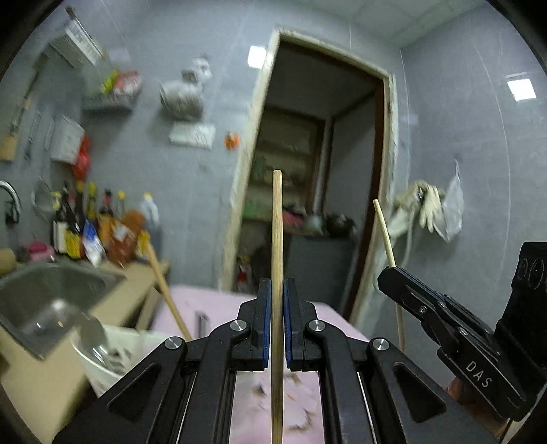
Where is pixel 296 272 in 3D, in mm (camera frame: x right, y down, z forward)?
(135, 257, 1260)

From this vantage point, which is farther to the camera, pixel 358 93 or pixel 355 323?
pixel 358 93

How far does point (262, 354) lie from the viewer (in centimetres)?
6.9

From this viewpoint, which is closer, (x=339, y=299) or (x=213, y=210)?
(x=213, y=210)

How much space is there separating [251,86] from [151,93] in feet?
1.429

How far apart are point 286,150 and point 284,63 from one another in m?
0.927

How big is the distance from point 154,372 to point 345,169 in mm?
1834

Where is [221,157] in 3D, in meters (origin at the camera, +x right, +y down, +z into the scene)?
(-0.201, -0.277, 0.749)

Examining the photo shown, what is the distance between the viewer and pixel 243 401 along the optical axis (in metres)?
0.220

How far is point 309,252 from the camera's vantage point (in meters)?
1.268

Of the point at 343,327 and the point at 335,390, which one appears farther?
the point at 343,327

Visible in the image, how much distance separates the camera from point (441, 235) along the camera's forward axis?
2.109 feet

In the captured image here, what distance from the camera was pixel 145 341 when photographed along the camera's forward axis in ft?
0.547

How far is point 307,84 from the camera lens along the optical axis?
66.76 inches

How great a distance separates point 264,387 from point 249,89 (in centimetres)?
95.8

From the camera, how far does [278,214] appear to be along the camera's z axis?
0.485ft

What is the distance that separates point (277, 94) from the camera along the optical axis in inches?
73.68
